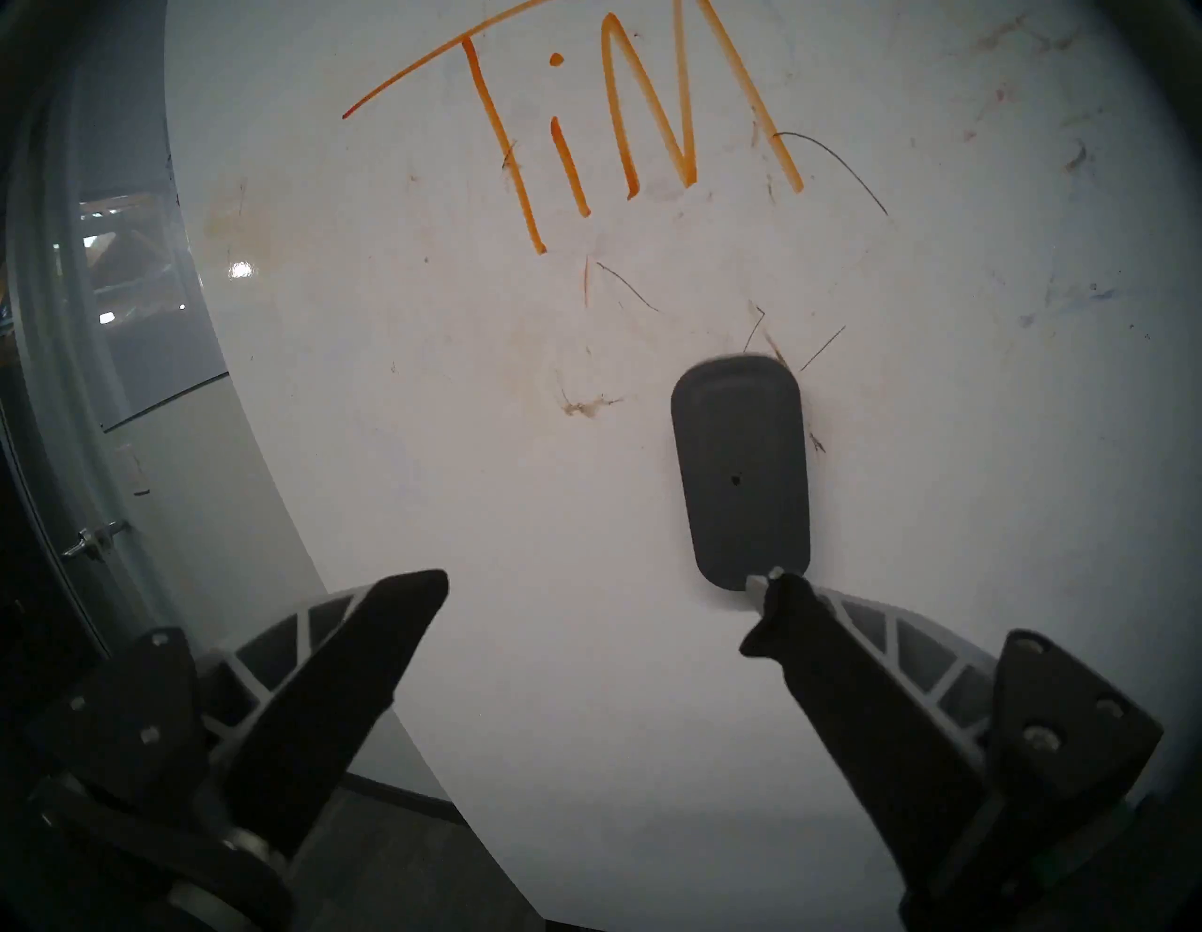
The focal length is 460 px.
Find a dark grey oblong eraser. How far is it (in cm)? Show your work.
Position in the image: (736, 406)
Endpoints: (682, 480), (805, 464)
Apparent size = √((805 − 682)² + (480 − 464)²) = 124 px
True size ≈ 5.8 cm
Distance = focal length × true size / apparent size = 460 × 5.8 / 124 = 21.5 cm
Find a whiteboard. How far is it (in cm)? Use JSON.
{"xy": [457, 406], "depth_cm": 27.3}
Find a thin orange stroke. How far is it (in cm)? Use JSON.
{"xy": [481, 89], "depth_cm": 20.1}
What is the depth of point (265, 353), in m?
0.30
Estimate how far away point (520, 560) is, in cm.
30.5
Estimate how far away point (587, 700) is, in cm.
34.3
